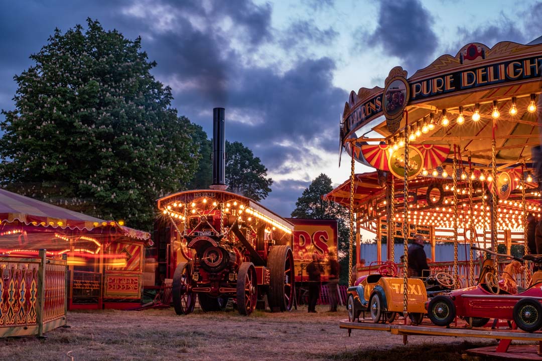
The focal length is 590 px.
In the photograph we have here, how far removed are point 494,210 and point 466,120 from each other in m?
1.87

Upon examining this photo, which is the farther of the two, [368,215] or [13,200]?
[368,215]

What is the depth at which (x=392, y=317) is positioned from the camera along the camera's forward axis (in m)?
7.21

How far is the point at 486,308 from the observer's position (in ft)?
20.6

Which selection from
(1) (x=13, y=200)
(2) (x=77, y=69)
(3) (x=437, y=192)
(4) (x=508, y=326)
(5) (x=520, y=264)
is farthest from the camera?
(2) (x=77, y=69)

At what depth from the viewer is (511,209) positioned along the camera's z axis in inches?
754

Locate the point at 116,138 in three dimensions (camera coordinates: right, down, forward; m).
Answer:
(-5.17, -1.40, 19.86)

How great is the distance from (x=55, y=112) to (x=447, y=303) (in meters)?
15.8

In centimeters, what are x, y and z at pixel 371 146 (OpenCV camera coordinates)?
(190, -65, 1122)

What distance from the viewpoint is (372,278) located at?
7.95m

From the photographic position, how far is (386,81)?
768 cm

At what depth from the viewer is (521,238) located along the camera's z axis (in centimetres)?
2311

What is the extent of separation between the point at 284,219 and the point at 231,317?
4.54 meters

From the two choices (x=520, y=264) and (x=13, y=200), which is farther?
(x=13, y=200)

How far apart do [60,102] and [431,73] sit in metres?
15.5

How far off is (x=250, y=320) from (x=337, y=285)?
192 inches

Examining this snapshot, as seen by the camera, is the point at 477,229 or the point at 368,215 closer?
the point at 368,215

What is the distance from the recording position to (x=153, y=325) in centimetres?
1074

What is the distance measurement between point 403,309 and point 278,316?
260 inches

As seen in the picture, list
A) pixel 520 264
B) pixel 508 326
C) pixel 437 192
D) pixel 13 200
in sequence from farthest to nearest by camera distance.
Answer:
pixel 437 192 → pixel 13 200 → pixel 520 264 → pixel 508 326

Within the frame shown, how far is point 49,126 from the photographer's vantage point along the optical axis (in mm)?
19156

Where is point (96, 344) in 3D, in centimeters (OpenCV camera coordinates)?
(-225, 211, 763)

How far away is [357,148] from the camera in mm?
10695
